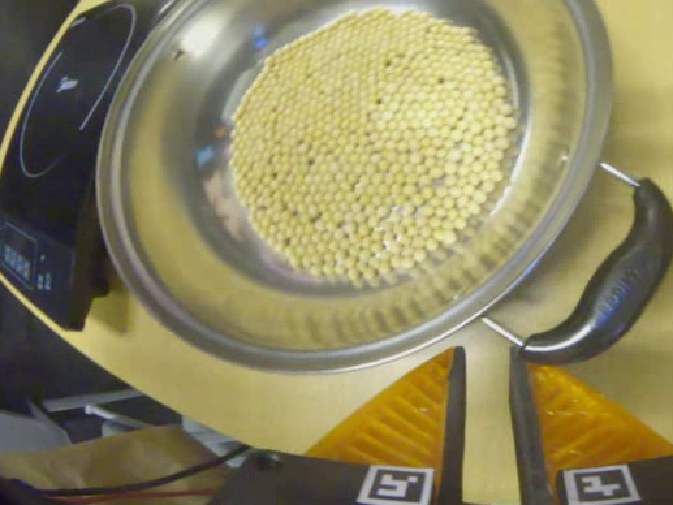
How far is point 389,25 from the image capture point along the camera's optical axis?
0.772 ft

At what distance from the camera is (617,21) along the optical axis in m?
0.180

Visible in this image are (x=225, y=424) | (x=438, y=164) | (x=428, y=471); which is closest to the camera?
(x=428, y=471)

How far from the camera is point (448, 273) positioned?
188 mm

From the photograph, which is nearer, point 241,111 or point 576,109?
point 576,109

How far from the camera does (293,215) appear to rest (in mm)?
244

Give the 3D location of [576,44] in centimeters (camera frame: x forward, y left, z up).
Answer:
(13.6, -9.7, 10.1)

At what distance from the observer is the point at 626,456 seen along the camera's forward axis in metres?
0.069

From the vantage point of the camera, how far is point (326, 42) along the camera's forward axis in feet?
0.832

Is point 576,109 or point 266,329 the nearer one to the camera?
point 576,109

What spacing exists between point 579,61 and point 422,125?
0.097m

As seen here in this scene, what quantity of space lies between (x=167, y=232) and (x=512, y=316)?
0.200 m

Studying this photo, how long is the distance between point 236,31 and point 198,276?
179mm

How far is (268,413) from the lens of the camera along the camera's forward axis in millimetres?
249

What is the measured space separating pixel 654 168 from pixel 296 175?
0.203 meters

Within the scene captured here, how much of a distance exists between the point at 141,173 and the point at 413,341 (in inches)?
7.88

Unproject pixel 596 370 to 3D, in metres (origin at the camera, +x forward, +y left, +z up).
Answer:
(0.166, -0.117, -0.070)

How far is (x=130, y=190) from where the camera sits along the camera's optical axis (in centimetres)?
23.6

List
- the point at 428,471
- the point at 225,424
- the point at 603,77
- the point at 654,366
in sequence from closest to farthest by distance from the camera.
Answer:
the point at 428,471, the point at 603,77, the point at 654,366, the point at 225,424

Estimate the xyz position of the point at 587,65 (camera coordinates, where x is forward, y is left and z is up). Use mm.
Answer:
(130, -98, 86)

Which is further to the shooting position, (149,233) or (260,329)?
(149,233)

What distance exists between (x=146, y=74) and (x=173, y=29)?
0.037 m

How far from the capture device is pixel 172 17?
220 mm
